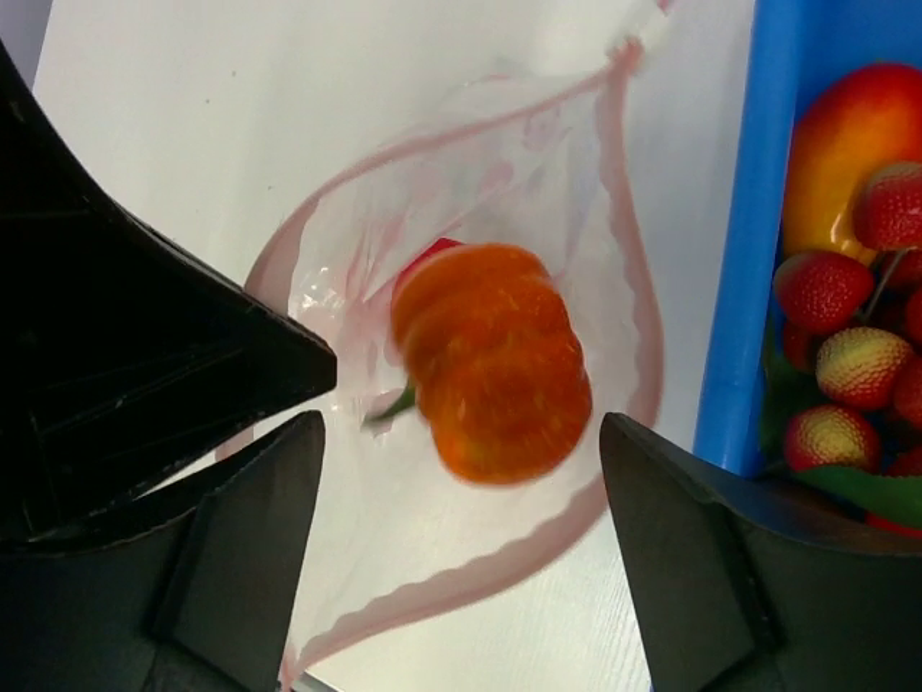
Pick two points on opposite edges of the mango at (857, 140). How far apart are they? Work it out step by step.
True span ≈ 9.1 cm
Edges: (845, 254), (865, 68)
Span in the image = √((865 − 845)² + (254 − 68)²) = 187 px
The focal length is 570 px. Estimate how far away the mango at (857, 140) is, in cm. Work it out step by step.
Depth = focal length × true span / span in the image = 570 × 9.1 / 187 = 27.7 cm
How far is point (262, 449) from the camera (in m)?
0.114
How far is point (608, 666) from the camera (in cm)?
34.1
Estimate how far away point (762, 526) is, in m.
0.074
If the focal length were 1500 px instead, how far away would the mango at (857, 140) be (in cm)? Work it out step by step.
Depth = focal length × true span / span in the image = 1500 × 9.1 / 187 = 73.0 cm
